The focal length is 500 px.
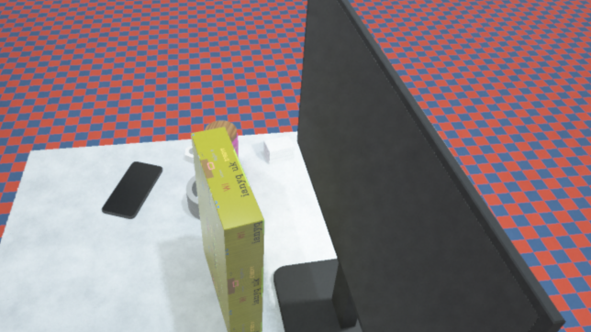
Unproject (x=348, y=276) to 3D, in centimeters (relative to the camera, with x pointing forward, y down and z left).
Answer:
(71.4, 15.6, -7.4)

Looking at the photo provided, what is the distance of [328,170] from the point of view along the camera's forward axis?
0.75 m

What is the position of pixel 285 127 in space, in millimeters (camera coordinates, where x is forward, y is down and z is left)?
(2247, -177, 45)

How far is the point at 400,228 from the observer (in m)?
0.51

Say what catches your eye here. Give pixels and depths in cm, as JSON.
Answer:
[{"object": "monitor", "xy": [395, 230], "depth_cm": 52.1}, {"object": "phone", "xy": [132, 190], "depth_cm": 102.3}, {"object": "box", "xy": [230, 232], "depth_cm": 61.6}]

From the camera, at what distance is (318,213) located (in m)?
1.02

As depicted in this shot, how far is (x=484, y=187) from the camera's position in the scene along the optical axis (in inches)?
80.38

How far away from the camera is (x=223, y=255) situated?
66.2cm

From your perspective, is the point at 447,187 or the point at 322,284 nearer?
the point at 447,187

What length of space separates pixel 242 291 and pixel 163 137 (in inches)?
61.08

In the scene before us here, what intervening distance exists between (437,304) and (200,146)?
0.40 meters

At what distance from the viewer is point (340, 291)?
80.2 centimetres

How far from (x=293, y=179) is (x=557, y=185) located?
56.87 inches

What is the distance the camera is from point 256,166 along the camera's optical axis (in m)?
1.11

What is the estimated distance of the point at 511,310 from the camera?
0.34 meters

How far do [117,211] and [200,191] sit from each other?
0.988ft
